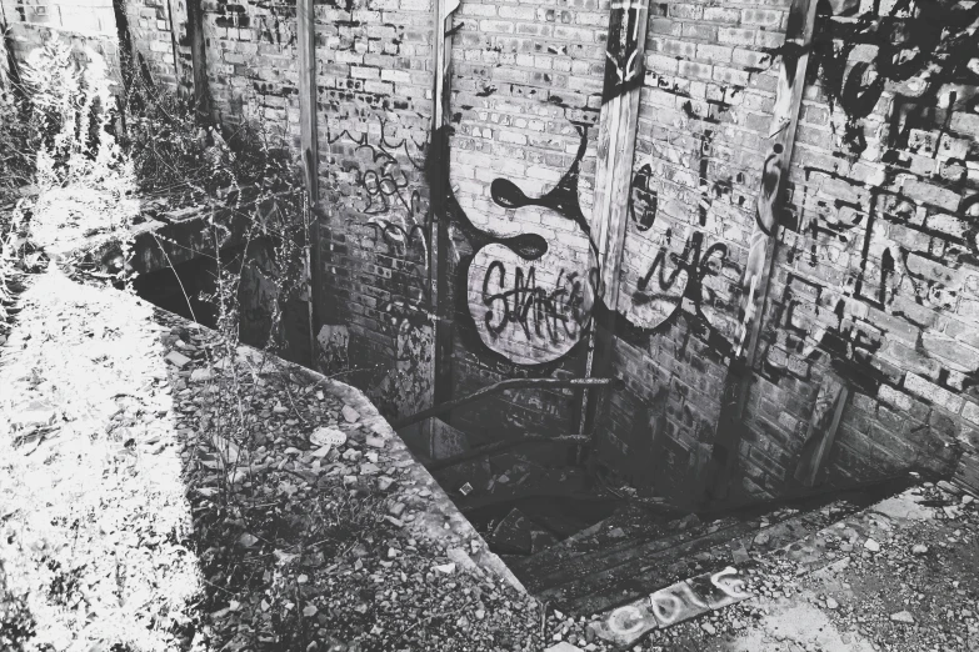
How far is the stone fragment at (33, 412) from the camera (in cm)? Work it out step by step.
Edges: (10, 416), (56, 412)
Real size ~ 20.2 cm
Apparent size = sqrt((56 - 10)**2 + (416 - 412)**2) = 46 px
Focal length ~ 690 px
Distance from the camera = focal length * real size / apparent size = 690 * 20.2 / 46 = 303.0 cm
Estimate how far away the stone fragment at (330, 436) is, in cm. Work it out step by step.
Edges: (309, 436), (347, 437)
Real size ~ 17.4 cm
Apparent size = sqrt((347 - 309)**2 + (437 - 436)**2) = 38 px
Distance from the camera = focal length * real size / apparent size = 690 * 17.4 / 38 = 315.9 cm
